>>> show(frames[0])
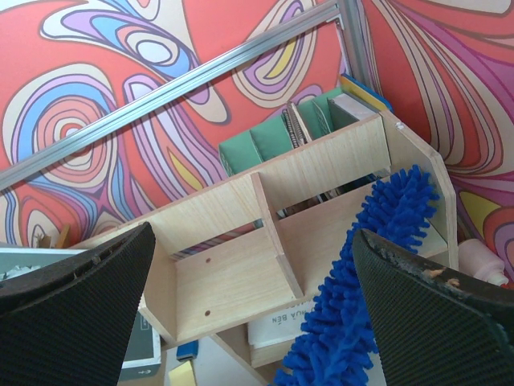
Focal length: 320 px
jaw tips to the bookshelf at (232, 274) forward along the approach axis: 13.1 centimeters.
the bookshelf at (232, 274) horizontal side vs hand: Left.
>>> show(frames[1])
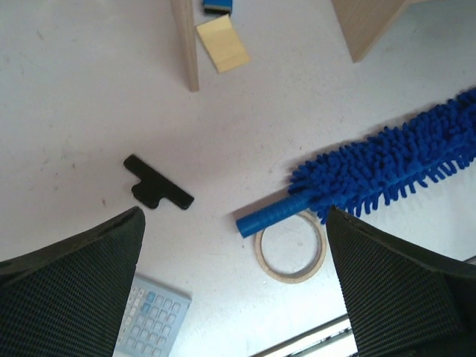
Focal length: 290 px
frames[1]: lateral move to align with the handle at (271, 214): 4.3 centimeters to the right.
